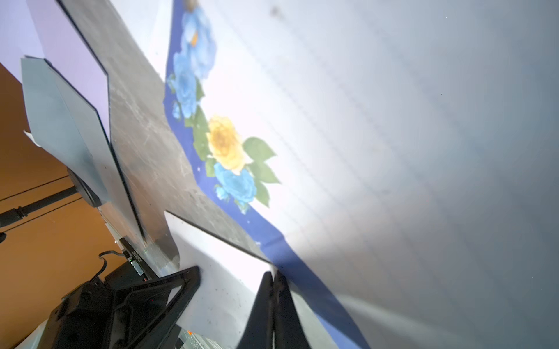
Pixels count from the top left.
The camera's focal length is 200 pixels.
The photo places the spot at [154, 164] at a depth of 14.2 cm.
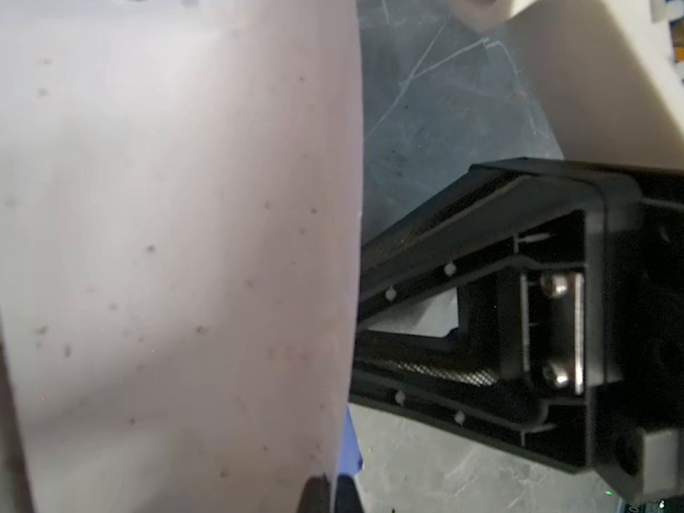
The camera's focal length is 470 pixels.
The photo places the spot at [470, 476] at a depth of 20.2 cm.
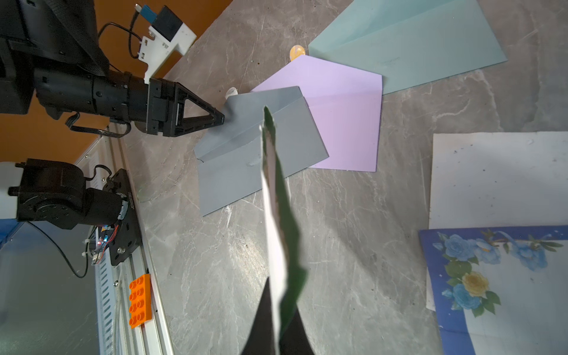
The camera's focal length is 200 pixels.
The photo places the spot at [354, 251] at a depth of 22.2 cm.
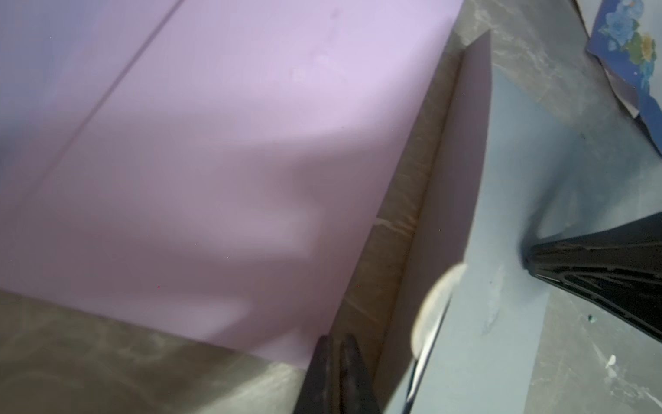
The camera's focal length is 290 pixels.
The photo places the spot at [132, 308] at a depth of 9.2 cm.
